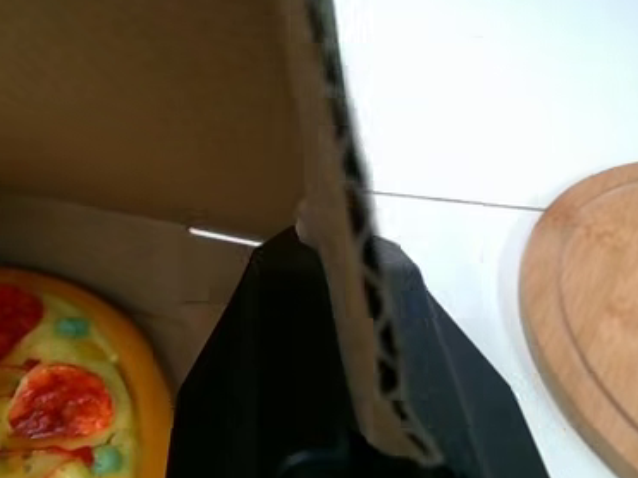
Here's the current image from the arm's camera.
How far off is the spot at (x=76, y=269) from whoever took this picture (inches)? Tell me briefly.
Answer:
The spot at (x=76, y=269) has a depth from the camera of 9.9 in.
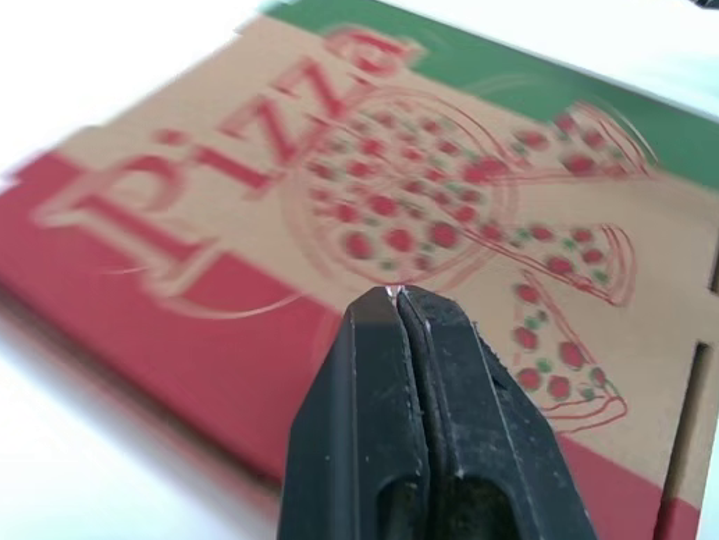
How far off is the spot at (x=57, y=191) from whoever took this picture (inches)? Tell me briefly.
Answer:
The spot at (x=57, y=191) has a depth from the camera of 6.7 in.
